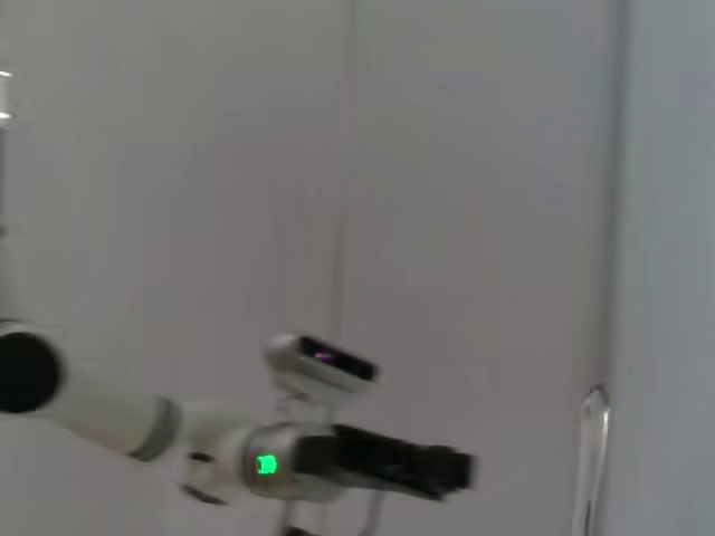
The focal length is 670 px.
Query: The point at <171, 187> closer than the point at <570, 452>?
Result: Yep.
Query: distance camera the point at <621, 80>
(in millimeters)
Result: 821 millimetres.
Query: Estimate the camera's range to the point at <141, 466>. (in millimeters)
Result: 777 millimetres.
